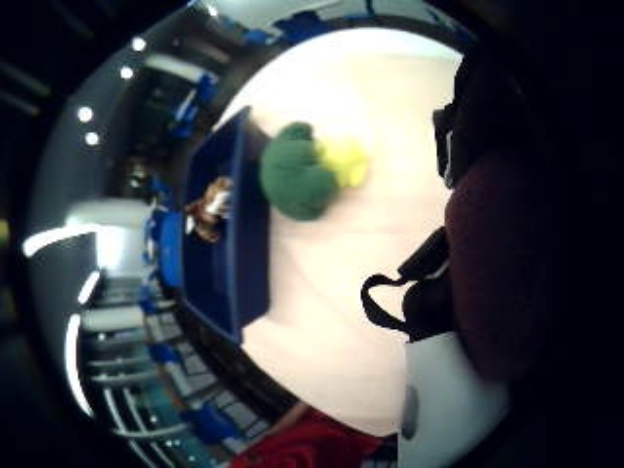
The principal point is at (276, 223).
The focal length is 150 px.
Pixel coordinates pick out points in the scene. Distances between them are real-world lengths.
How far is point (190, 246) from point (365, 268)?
37.8 cm

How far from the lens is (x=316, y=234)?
8.74 inches

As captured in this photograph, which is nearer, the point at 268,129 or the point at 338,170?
the point at 338,170

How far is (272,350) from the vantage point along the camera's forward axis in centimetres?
25.5

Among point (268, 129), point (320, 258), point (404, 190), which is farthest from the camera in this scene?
point (268, 129)

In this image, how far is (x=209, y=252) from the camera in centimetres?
38.5

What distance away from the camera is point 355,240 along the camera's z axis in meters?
0.185

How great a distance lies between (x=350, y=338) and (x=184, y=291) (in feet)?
1.211

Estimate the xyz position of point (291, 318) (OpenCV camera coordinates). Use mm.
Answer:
(25, 165, 235)

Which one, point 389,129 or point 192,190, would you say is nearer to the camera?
point 389,129

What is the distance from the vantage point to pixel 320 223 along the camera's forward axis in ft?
0.719

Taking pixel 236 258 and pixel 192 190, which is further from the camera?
pixel 192 190

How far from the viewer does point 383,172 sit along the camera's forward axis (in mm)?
167

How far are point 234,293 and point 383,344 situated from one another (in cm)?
21.8

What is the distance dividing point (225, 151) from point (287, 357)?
49.1cm

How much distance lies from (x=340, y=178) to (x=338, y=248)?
95mm

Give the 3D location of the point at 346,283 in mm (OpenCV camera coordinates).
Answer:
(94, 82, 187)

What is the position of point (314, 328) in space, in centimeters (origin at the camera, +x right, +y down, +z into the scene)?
(6.0, 16.7, 20.6)

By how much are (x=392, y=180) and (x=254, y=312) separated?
0.933ft

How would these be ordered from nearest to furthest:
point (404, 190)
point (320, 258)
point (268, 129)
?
point (404, 190) → point (320, 258) → point (268, 129)

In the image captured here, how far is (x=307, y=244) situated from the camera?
0.231 meters

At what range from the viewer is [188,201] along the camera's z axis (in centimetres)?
35.6

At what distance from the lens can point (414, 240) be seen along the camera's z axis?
0.450 ft
